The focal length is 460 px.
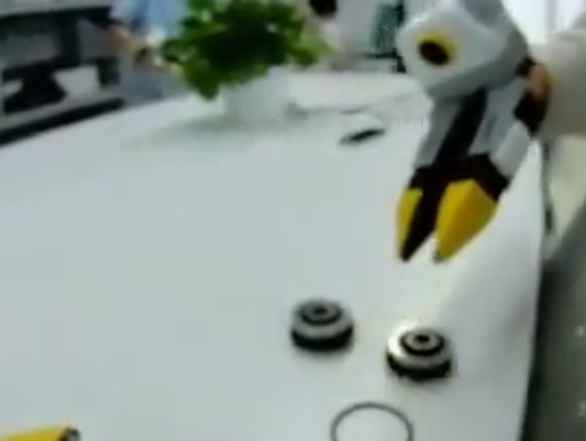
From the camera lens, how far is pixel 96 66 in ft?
8.56

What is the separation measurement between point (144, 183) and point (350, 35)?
4.91 m

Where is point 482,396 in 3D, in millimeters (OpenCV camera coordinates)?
(110, 104, 242)

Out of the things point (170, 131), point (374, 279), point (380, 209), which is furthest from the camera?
point (170, 131)

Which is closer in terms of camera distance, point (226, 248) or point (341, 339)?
point (341, 339)

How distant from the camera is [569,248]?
14.21 inches

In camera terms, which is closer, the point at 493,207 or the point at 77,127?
the point at 493,207

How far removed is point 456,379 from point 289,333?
0.384 ft

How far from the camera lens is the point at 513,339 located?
0.29 m

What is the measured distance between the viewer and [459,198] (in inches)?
9.87

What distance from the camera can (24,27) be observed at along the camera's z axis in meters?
2.31

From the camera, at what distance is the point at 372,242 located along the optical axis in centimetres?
44.0

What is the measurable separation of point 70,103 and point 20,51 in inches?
23.48

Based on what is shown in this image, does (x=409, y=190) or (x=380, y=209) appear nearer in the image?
(x=409, y=190)

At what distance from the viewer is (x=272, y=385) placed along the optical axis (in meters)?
0.27

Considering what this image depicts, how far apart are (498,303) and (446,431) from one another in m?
0.14

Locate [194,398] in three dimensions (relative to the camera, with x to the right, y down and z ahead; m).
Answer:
(-0.060, 0.105, 0.257)

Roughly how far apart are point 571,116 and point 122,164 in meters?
0.68

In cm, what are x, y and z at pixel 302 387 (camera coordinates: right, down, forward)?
(0.5, 10.0, 26.4)

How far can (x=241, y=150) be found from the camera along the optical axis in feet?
2.58

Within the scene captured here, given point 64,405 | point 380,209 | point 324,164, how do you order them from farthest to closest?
point 324,164, point 380,209, point 64,405

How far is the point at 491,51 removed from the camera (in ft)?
0.85

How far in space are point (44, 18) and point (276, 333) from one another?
9.529 feet
